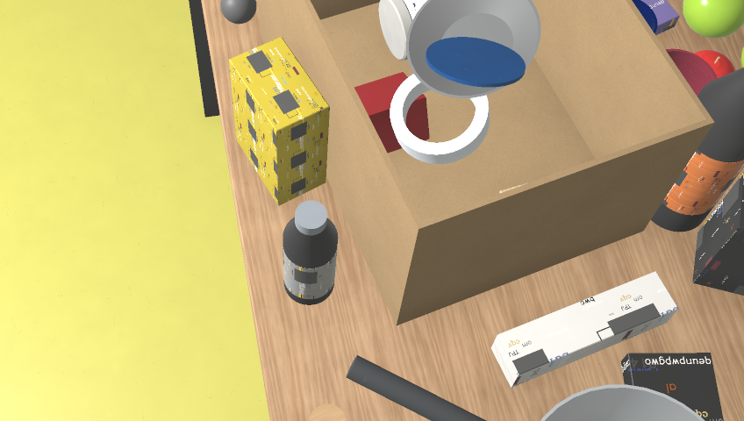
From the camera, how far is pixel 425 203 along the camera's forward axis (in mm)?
1133

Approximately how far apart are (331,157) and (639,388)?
0.392 metres

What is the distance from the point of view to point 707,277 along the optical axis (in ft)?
3.586

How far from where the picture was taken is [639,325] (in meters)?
1.044

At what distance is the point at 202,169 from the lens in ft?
6.969

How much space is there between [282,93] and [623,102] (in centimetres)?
35.6

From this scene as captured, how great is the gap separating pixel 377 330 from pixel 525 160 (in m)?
0.268

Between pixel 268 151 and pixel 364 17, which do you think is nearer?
pixel 268 151

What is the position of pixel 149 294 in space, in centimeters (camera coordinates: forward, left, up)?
(198.7, 42.9, -16.2)

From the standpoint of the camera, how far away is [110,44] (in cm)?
225.8

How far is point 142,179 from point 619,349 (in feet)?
4.201

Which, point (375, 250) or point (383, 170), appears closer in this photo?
point (383, 170)

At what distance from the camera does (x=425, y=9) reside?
108.8cm

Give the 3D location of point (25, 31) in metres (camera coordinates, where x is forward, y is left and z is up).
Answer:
(2.259, 0.761, 0.393)

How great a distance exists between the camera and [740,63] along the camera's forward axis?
1.258 metres

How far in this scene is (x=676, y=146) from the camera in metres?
0.956

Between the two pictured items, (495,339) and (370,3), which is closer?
(495,339)
